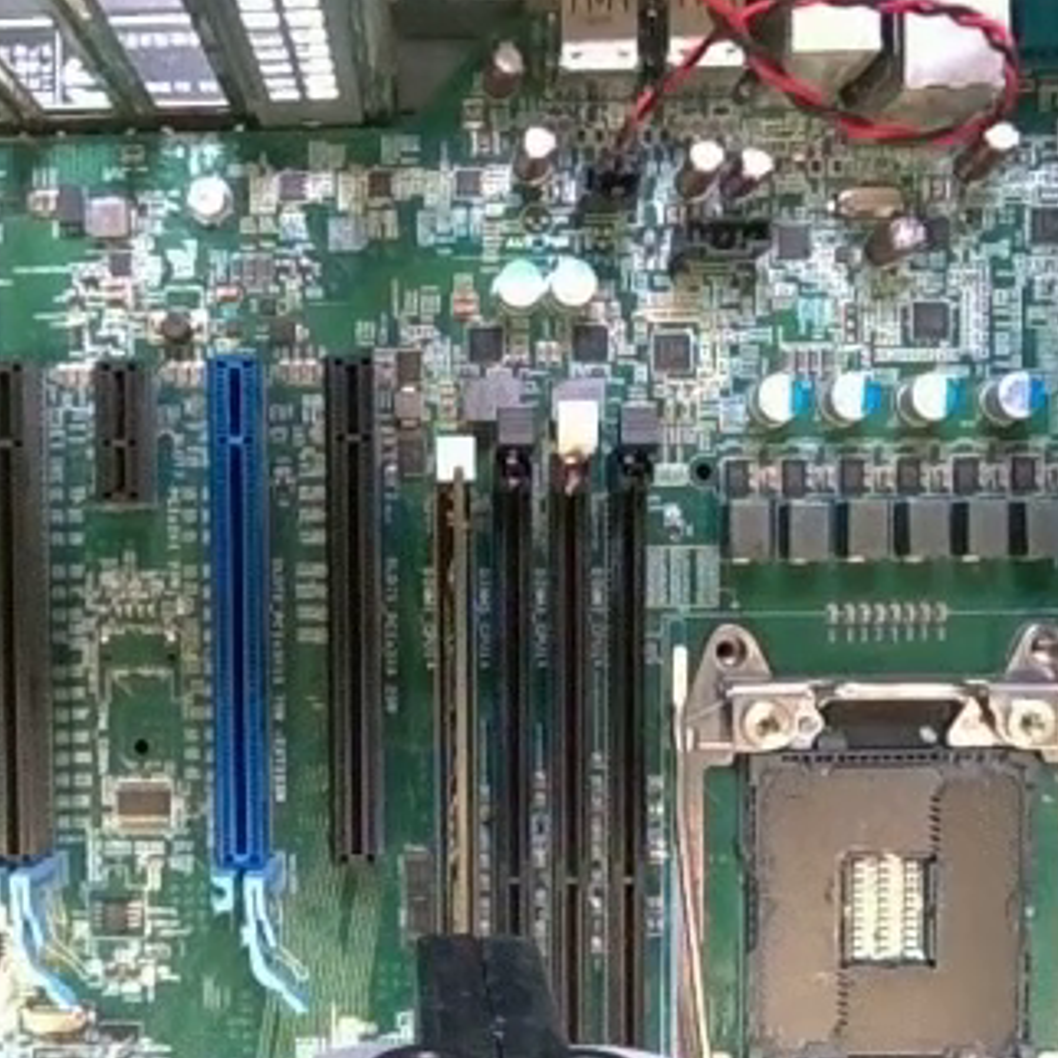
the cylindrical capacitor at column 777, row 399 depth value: 22.5 centimeters
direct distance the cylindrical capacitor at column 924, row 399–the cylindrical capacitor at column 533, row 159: 7.9 centimeters
